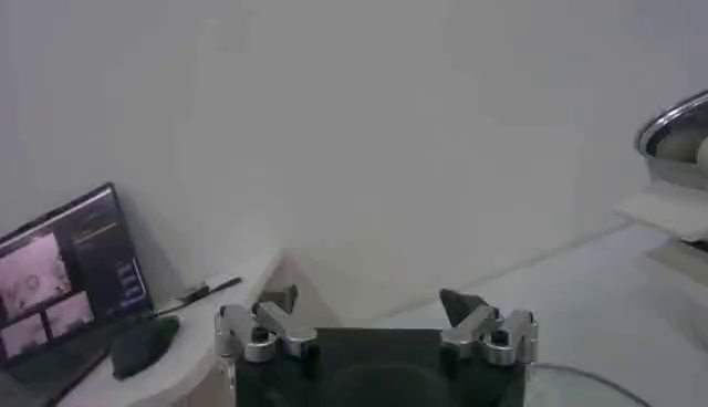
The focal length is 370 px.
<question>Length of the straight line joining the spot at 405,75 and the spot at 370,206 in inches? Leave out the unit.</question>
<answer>9.0</answer>
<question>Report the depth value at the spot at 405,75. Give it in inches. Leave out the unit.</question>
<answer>23.1</answer>
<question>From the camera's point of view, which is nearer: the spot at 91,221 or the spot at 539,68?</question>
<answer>spot at 539,68</answer>
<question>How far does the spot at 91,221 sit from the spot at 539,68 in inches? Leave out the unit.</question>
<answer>33.0</answer>
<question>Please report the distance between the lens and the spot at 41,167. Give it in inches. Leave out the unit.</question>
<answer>27.9</answer>
